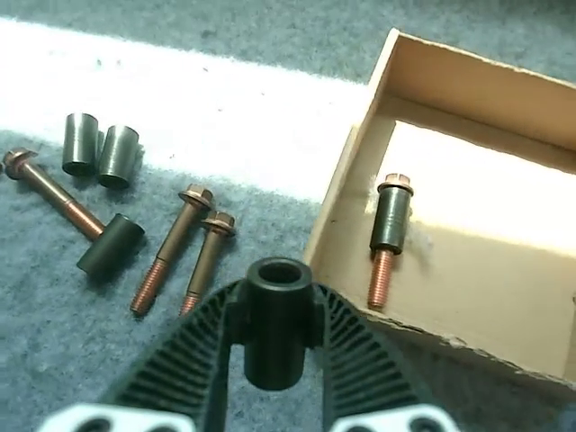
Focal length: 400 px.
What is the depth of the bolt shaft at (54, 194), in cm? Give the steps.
Physical span ≈ 6.2 cm
Edges: (21, 164), (99, 234)
Span in pixels = √((99 - 21)² + (234 - 164)²) = 105 px
Distance = focal length × physical span / span in pixels = 400 × 6.2 / 105 = 23.6 cm
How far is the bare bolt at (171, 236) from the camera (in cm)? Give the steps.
Physical span ≈ 7.3 cm
Edges: (129, 307), (202, 187)
Span in pixels = √((202 - 129)² + (307 - 187)²) = 140 px
Distance = focal length × physical span / span in pixels = 400 × 7.3 / 140 = 20.9 cm
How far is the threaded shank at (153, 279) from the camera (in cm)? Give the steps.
Physical span ≈ 2.9 cm
Edges: (136, 314), (163, 261)
Span in pixels = √((163 - 136)² + (314 - 261)²) = 59 px
Distance = focal length × physical span / span in pixels = 400 × 2.9 / 59 = 19.7 cm
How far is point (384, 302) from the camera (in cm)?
21.6
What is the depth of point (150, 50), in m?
0.28
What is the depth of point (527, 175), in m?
0.25
